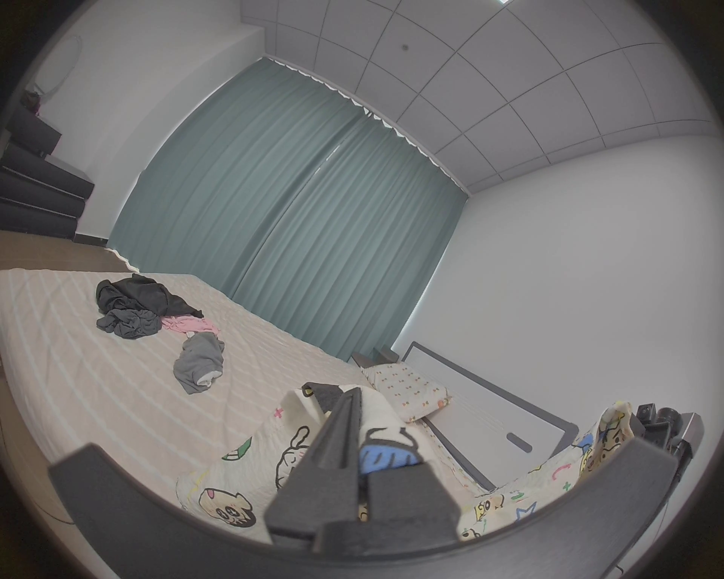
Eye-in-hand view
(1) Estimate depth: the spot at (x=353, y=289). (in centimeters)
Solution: From the viewpoint of this photo, the spot at (x=353, y=289) is 193.3 cm away.
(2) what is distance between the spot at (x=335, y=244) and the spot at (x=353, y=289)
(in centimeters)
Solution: Measured point to point, the spot at (x=335, y=244) and the spot at (x=353, y=289) are 46.9 cm apart.
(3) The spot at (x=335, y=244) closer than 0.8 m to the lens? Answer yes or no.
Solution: No
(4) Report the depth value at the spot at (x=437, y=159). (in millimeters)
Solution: Measured from the camera, the spot at (x=437, y=159) is 2051 mm away.
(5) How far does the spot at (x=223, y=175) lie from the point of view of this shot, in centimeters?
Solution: Relative to the camera, the spot at (x=223, y=175) sits at a depth of 146.0 cm.
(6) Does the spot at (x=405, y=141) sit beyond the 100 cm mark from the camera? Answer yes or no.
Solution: Yes
